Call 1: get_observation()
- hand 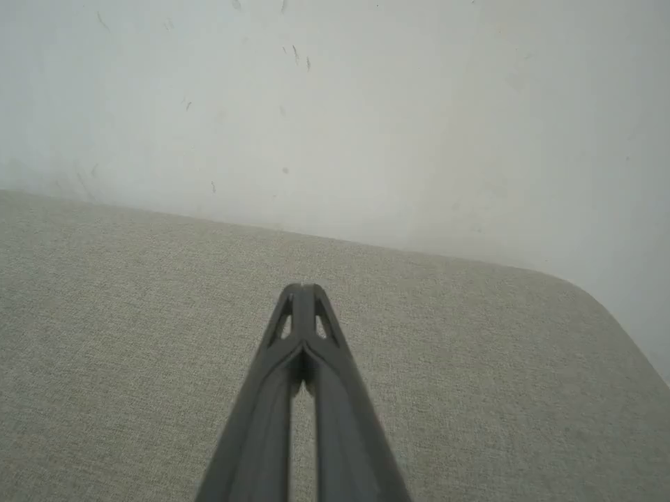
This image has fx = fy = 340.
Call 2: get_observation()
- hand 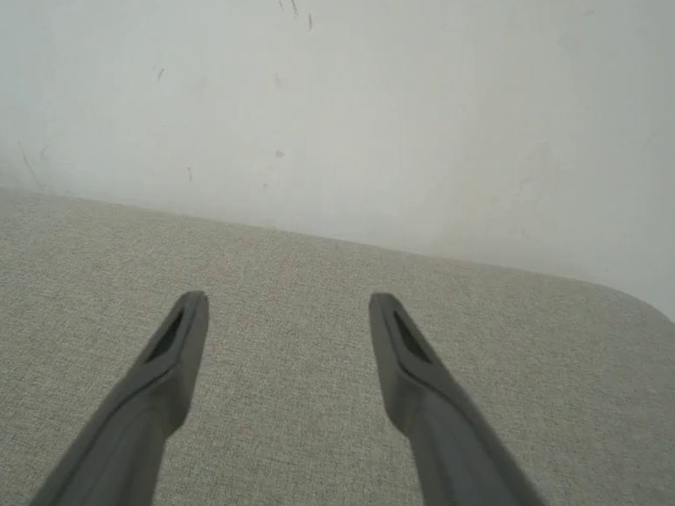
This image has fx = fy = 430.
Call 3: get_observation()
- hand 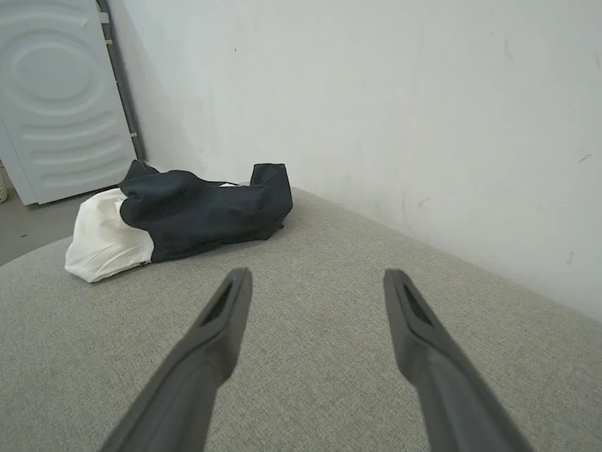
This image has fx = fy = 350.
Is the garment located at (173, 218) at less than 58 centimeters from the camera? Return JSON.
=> {"result": true}
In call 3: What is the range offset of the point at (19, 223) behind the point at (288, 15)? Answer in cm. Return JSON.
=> {"result_cm": 73.4}
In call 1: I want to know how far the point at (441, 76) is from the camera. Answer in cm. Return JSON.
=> {"result_cm": 44.3}
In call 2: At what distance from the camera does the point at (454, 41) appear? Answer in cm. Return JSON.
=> {"result_cm": 44.5}
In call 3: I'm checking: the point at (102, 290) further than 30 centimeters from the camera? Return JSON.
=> {"result": true}
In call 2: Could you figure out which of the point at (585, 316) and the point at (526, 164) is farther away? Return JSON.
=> {"result": "point at (526, 164)"}
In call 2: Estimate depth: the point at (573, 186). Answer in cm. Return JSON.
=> {"result_cm": 51.6}
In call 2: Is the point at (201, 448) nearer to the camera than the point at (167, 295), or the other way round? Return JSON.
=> {"result": "point at (201, 448)"}
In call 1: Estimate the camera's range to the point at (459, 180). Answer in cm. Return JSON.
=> {"result_cm": 51.7}
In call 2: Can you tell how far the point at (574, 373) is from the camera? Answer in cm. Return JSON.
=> {"result_cm": 33.5}
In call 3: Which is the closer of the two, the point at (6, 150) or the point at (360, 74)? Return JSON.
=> {"result": "point at (360, 74)"}
